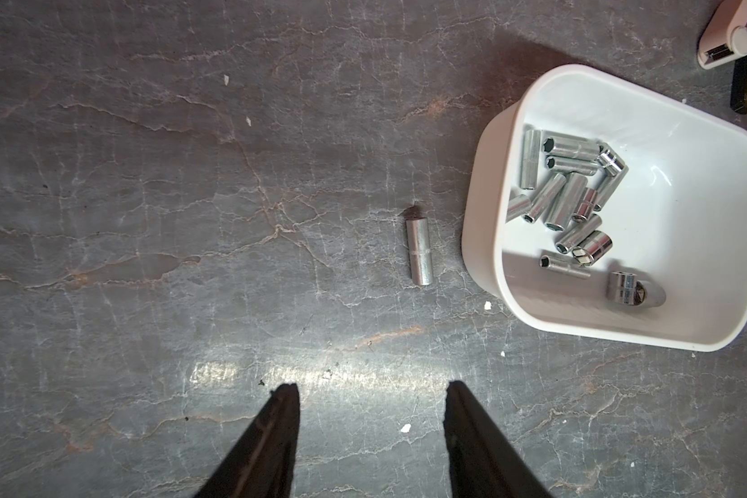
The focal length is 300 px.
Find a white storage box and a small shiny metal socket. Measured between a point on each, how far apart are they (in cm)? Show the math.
White storage box: pixel (685, 213), depth ≈ 29.1 cm
Small shiny metal socket: pixel (547, 194), depth ≈ 26.2 cm
Offset across the image ≈ 15.1 cm
Depth offset = 29.1 - 26.2 = 2.9 cm
Distance = sqrt(offset across the image^2 + depth offset^2) = sqrt(15.1^2 + 2.9^2) = 15.4 cm
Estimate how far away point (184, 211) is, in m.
0.205
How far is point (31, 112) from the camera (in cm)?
18.4
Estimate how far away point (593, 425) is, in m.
0.292
